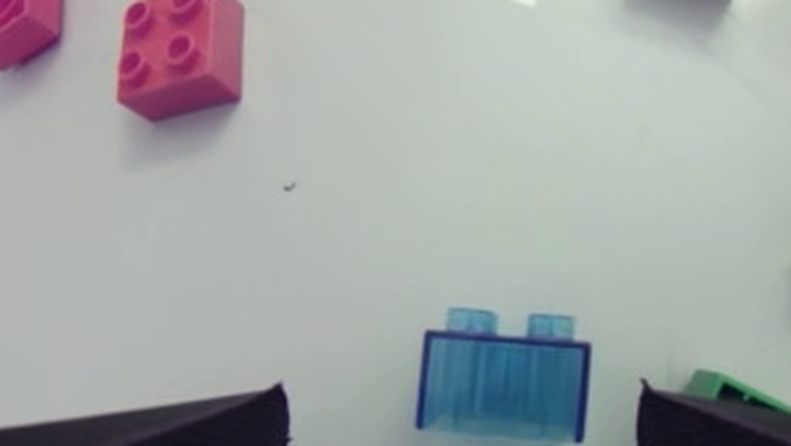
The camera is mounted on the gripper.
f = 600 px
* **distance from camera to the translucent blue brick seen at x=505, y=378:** 10.8 centimeters.
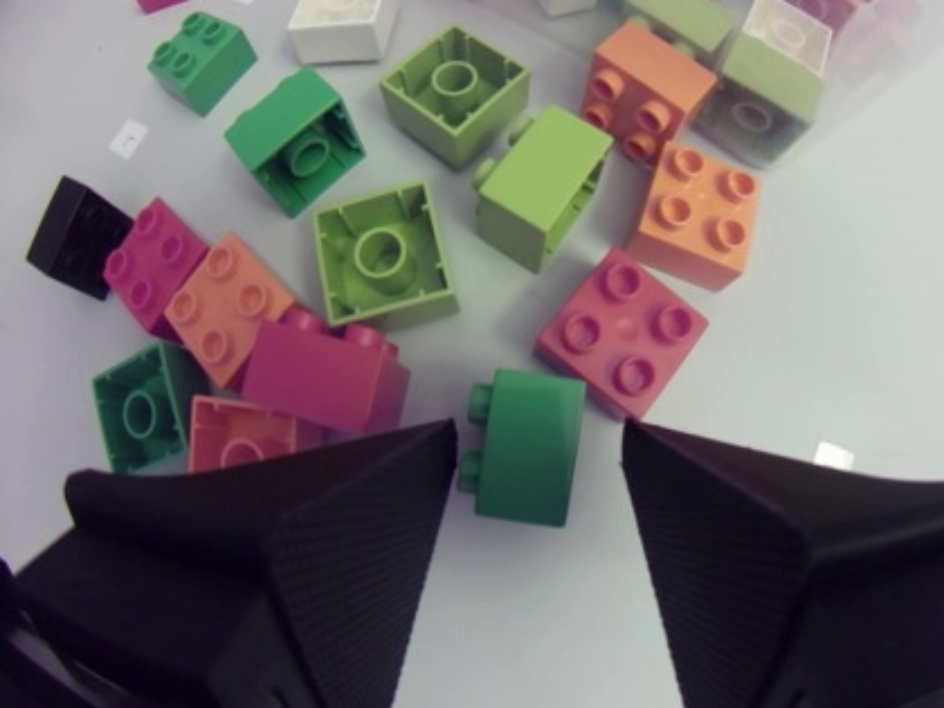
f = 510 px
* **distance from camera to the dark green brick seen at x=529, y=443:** 10.2 centimeters.
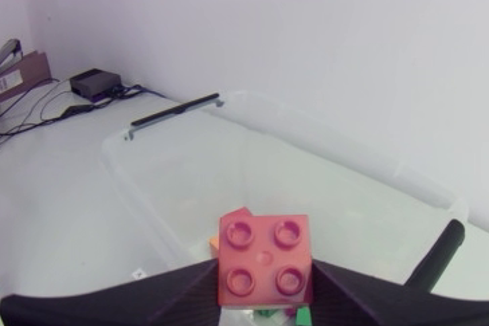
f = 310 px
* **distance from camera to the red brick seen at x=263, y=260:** 9.4 centimeters.
